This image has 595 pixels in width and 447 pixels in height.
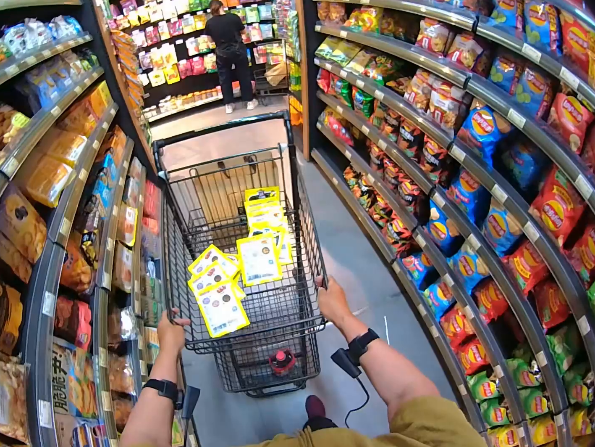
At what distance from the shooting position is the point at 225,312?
68.1 cm

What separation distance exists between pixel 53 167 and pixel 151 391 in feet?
3.110

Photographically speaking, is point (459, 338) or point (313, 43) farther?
point (313, 43)

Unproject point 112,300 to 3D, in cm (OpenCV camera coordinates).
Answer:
(-84.8, 36.3, 93.5)

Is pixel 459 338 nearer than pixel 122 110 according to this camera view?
Yes

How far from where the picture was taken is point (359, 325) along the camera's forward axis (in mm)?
455

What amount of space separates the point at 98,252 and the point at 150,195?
3.172 ft

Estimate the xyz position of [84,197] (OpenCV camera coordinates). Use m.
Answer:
(-1.040, -0.138, 0.952)

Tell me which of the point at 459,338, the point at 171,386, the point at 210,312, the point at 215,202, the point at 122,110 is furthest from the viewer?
the point at 122,110

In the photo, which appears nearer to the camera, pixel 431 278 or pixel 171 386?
pixel 171 386

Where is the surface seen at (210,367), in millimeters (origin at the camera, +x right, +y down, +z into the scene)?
(-460, 804, 1215)

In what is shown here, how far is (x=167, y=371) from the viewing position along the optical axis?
371mm

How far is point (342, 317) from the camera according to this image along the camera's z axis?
1.545ft

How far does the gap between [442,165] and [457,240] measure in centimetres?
34.1

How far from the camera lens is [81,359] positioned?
1.595 feet

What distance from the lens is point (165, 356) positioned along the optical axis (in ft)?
1.297

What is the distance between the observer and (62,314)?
505 mm

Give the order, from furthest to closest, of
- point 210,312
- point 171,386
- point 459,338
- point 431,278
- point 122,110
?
point 122,110 > point 431,278 > point 459,338 > point 210,312 > point 171,386

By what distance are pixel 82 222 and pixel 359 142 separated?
1938 millimetres

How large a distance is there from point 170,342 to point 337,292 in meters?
0.358

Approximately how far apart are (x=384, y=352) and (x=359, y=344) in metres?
0.064

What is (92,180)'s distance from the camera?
3.446 ft

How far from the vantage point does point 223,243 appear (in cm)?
101.0
